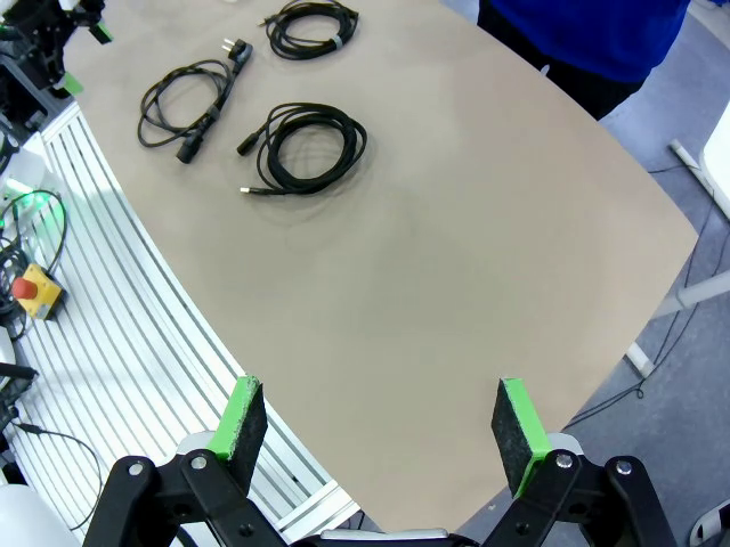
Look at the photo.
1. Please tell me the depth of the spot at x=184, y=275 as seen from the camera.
48.1 cm
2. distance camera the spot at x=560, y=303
46.0 cm
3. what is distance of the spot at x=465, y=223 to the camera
48.8 cm
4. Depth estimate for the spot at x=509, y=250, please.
47.8 cm
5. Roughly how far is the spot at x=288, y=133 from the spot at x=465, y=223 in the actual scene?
25.9 cm
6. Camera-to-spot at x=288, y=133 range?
51.9 cm
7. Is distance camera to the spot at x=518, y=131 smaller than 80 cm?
Yes
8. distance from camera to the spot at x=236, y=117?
53.9 cm
